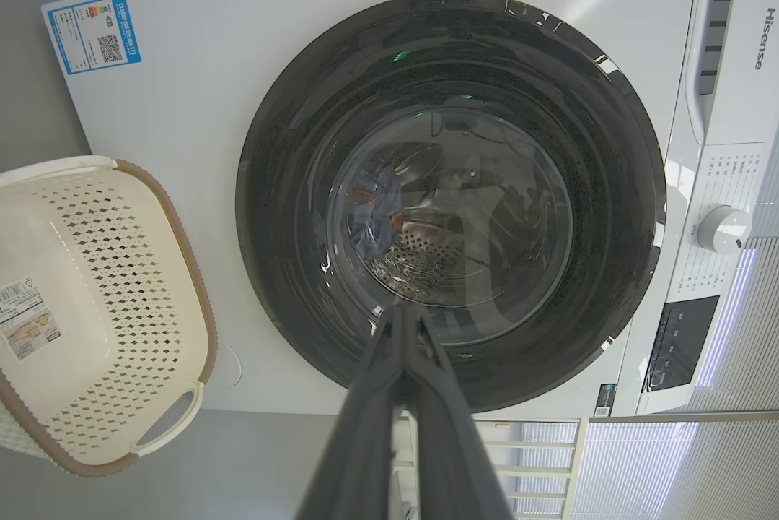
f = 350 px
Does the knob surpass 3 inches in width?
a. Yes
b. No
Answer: b
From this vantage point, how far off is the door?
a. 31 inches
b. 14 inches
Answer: b
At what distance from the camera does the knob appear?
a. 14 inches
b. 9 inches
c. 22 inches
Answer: a
